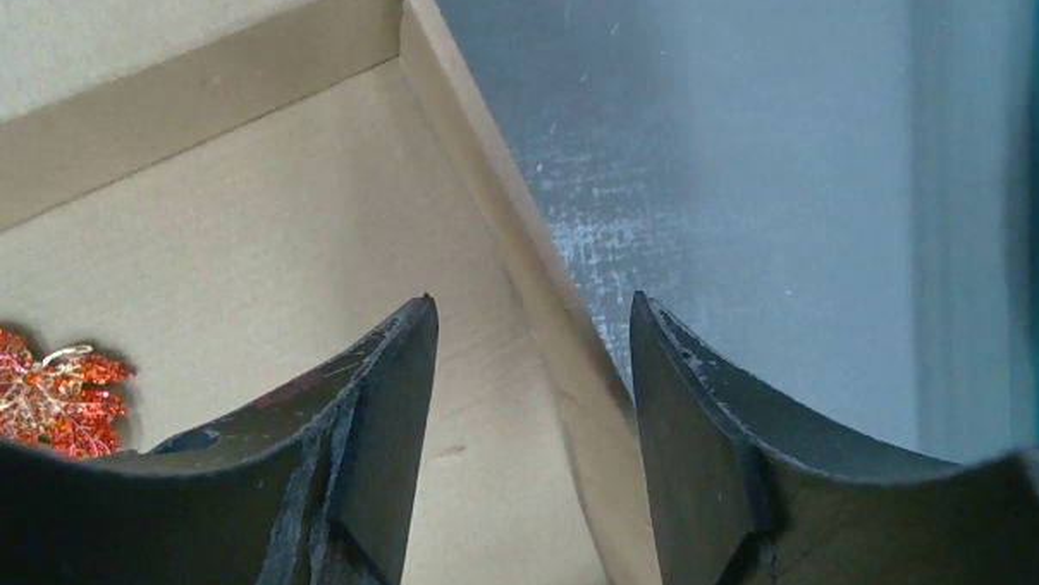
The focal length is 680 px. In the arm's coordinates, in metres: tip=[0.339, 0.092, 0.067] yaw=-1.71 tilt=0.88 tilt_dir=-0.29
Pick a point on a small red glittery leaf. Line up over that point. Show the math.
Small red glittery leaf: pixel (55, 408)
Where the gripper would land: (505, 288)
Offset right in the picture ≈ -0.118 m
Offset up in the picture ≈ -0.030 m
Picture right, in the arm's axes = (cos(yaw), sin(yaw)) = (cos(-1.71), sin(-1.71)) = (-0.139, -0.990)
Picture up, in the arm's axes = (-sin(yaw), cos(yaw)) = (0.990, -0.139)
Move = offset right × picture right + offset up × picture up = -0.118 × (-0.139, -0.990) + (-0.030) × (0.990, -0.139) = (-0.013, 0.121) m
New position = tip + move = (0.339, 0.092) + (-0.013, 0.121) = (0.326, 0.213) m
Length of the move = √((-0.013)² + 0.121²) = 0.122 m
Lined up to begin with (within 0.02 m)? 0.122 ≥ 0.02, so no
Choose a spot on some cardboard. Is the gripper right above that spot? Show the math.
Cardboard: pixel (253, 153)
Where the gripper would land: (505, 288)
Offset right in the picture ≈ -0.070 m
Offset up in the picture ≈ 0.038 m
Picture right, in the arm's axes = (cos(yaw), sin(yaw)) = (cos(-1.71), sin(-1.71)) = (-0.139, -0.990)
Picture up, in the arm's axes = (-sin(yaw), cos(yaw)) = (0.990, -0.139)
Move = offset right × picture right + offset up × picture up = -0.070 × (-0.139, -0.990) + 0.038 × (0.990, -0.139) = (0.047, 0.064) m
New position = tip + move = (0.339, 0.092) + (0.047, 0.064) = (0.386, 0.156) m
Length of the move = √(0.047² + 0.064²) = 0.079 m
Lined up (within 0.02 m)? 0.079 ≥ 0.02, so no
